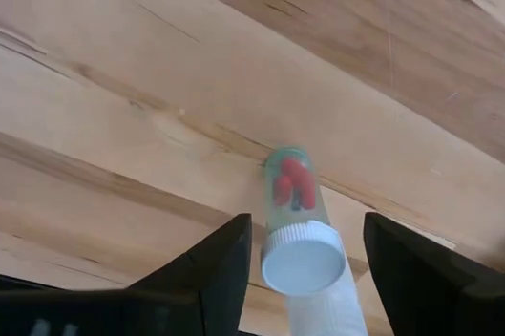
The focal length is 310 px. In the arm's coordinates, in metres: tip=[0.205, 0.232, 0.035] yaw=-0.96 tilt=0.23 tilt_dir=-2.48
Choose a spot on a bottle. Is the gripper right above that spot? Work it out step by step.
Bottle: at (298, 243)
Going straight down, the gripper lands at: (312, 224)
Gap right in the picture ≈ -0.007 m
Gap up in the picture ≈ 0.006 m (as if seen from straight overhead; perspective puts the point's pixel below the landing spot)
Picture right, in the arm's axes = (cos(yaw), sin(yaw)) = (cos(-0.96), sin(-0.96)) = (0.574, -0.819)
Picture up, in the arm's axes = (-sin(yaw), cos(yaw)) = (0.819, 0.574)
Move = gap right · picture right + gap up · picture up = -0.007 · (0.574, -0.819) + 0.006 · (0.819, 0.574) = (0.001, 0.009) m
New position = tip + move = (0.205, 0.232) + (0.001, 0.009) = (0.206, 0.241) m
Distance to move = √(0.001² + 0.009²) = 0.009 m
Lined up (within 0.02 m)? 0.009 < 0.02, so yes
